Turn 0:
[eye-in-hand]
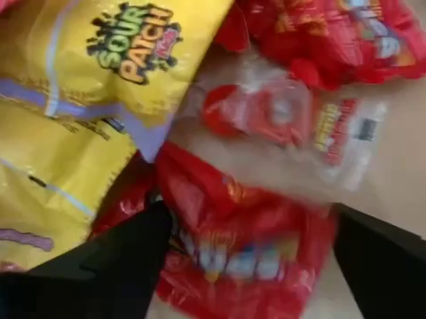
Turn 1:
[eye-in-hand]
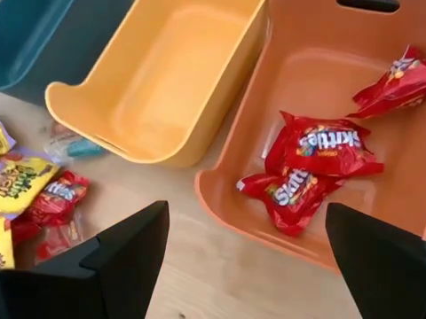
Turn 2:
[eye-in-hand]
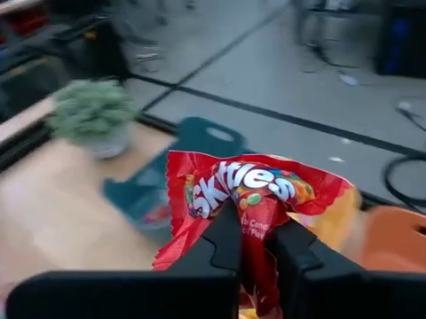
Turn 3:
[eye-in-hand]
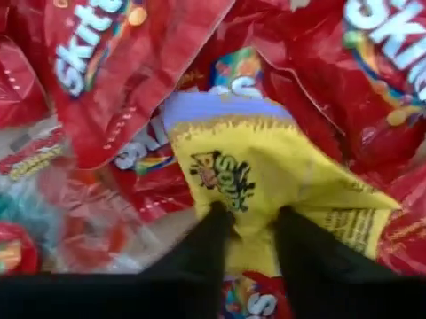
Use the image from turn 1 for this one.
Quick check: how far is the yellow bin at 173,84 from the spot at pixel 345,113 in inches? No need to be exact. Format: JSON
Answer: {"result_in": 7}
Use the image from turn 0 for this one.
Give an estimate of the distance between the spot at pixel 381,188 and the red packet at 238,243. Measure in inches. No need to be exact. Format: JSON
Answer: {"result_in": 2}
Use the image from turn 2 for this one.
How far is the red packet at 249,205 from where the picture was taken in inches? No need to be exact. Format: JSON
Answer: {"result_in": 3}
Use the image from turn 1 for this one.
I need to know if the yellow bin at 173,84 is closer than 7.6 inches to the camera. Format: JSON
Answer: {"result": false}
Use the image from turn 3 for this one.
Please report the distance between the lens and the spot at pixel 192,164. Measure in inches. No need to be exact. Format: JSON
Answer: {"result_in": 3}
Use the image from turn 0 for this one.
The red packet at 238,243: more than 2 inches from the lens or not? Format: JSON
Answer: {"result": true}
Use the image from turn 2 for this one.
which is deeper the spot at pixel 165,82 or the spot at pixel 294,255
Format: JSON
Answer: {"result": "spot at pixel 165,82"}
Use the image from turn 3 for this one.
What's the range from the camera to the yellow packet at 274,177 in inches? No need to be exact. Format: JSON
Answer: {"result_in": 3}
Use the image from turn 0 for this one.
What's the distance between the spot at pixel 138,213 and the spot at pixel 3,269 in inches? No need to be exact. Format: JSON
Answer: {"result_in": 2}
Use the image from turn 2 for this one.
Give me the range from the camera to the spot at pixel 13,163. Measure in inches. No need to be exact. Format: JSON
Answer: {"result_in": 24}
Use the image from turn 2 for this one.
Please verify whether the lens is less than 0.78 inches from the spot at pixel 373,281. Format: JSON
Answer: {"result": false}
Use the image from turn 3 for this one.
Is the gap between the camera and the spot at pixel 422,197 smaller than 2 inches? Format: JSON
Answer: {"result": false}
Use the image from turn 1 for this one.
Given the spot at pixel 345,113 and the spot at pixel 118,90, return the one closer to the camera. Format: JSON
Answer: {"result": "spot at pixel 345,113"}
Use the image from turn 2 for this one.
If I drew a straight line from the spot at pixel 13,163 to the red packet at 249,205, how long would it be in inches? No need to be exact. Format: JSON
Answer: {"result_in": 27}
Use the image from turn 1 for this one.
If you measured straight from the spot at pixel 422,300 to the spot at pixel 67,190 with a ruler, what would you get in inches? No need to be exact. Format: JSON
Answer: {"result_in": 12}
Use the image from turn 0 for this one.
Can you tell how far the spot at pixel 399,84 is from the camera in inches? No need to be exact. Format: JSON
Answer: {"result_in": 4}
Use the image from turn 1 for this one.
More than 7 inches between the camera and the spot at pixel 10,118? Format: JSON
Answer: {"result": true}
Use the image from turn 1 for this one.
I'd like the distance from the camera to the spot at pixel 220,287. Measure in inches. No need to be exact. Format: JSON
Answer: {"result_in": 10}
